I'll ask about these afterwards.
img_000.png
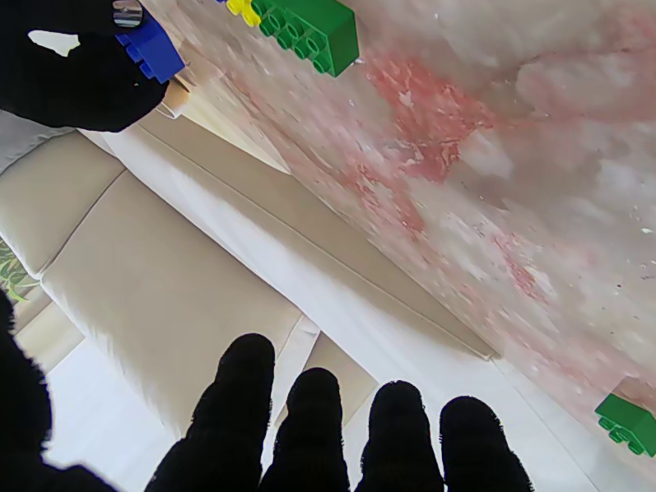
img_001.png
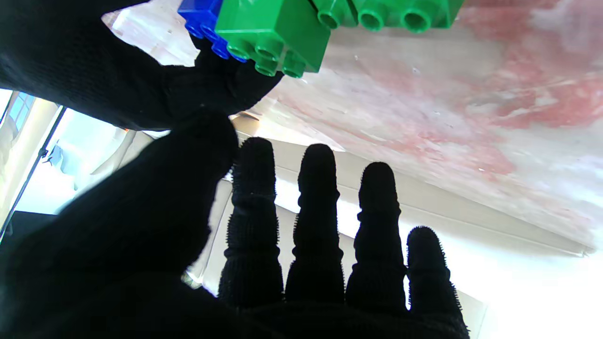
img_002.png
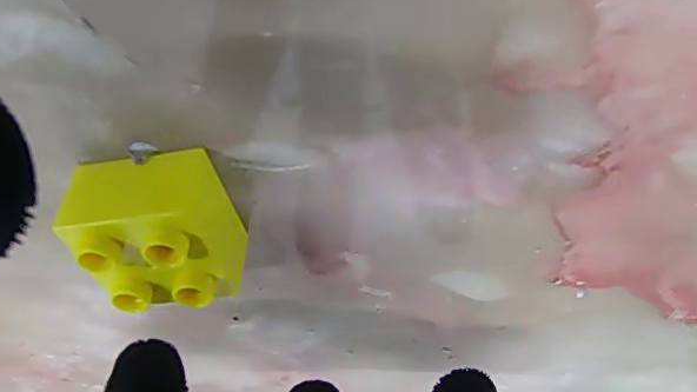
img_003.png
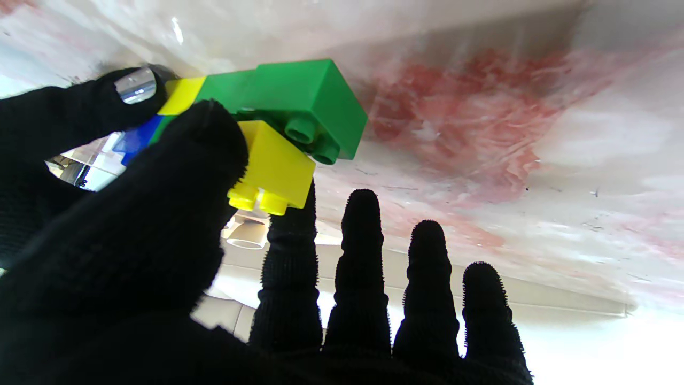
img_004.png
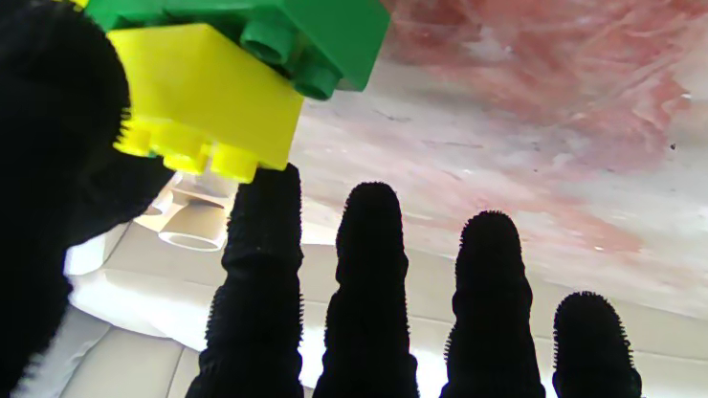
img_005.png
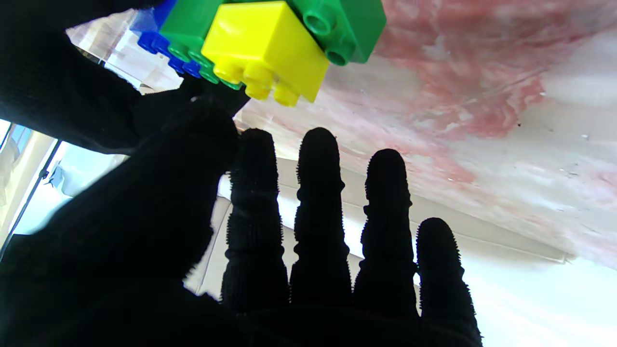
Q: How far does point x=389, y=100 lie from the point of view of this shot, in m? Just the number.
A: 0.170
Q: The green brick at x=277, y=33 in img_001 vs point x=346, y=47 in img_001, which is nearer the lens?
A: green brick at x=277, y=33 in img_001
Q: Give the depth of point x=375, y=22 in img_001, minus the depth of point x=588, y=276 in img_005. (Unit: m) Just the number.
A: -0.217
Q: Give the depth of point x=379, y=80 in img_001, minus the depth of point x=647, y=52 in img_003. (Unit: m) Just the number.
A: 0.113
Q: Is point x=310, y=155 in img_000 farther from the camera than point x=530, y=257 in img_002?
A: yep
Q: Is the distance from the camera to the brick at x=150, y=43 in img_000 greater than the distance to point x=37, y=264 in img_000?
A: nope
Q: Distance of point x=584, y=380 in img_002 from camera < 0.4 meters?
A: yep
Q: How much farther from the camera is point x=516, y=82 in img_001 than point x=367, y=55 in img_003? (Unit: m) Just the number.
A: 0.027
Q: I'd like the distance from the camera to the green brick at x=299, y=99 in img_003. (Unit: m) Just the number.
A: 0.094
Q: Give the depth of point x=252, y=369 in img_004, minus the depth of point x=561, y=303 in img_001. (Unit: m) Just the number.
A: -0.178
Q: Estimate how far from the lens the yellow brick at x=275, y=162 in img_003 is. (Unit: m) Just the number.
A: 0.102
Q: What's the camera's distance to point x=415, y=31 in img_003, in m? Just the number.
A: 0.079
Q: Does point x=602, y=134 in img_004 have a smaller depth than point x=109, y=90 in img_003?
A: nope
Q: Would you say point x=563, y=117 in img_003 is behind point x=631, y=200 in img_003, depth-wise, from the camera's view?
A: nope
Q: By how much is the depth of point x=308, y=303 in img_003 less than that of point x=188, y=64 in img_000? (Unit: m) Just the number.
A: 0.404
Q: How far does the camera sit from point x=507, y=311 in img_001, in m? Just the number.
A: 0.317
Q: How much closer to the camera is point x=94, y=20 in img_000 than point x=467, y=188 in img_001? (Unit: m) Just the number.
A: 0.087
